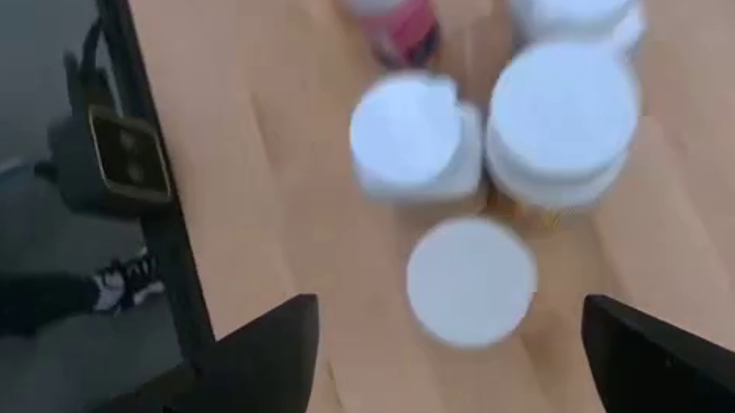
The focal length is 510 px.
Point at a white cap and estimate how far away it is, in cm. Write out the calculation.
Pixel: (470, 280)
Edge pixels: (424, 235), (516, 327)
Apparent size = √((516 - 424)² + (327 - 235)²) = 130 px
True size ≈ 4.5 cm
Distance from the camera = focal length × true size / apparent size = 510 × 4.5 / 130 = 17.7 cm
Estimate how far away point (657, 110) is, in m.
0.238
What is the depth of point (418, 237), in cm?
25.4
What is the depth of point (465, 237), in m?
0.180
